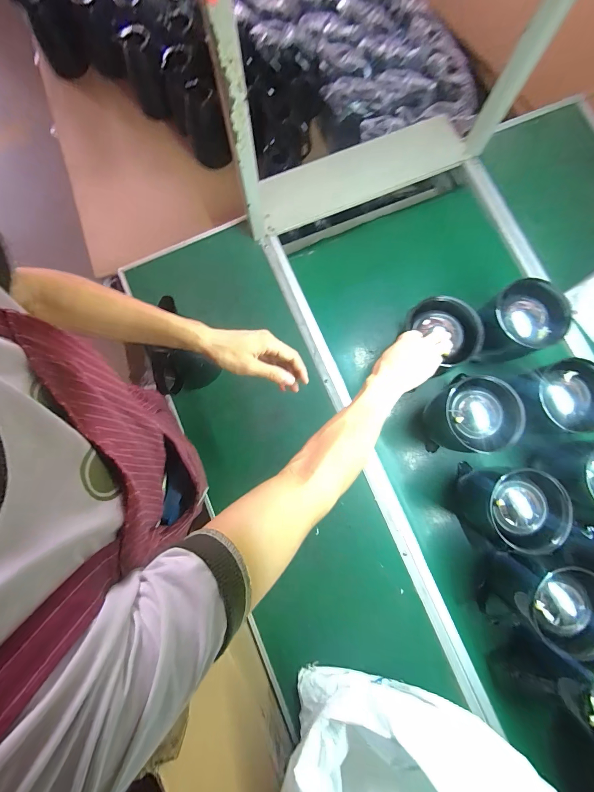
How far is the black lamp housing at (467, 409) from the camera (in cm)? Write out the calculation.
Endpoints: (421, 417), (526, 417)
True size ≈ 20.3 cm
Size in pixels = 526 − 421 = 105 px
Focal length ≈ 330 px
Distance from the camera = focal length × true size / size in pixels = 330 × 20.3 / 105 = 63.8 cm
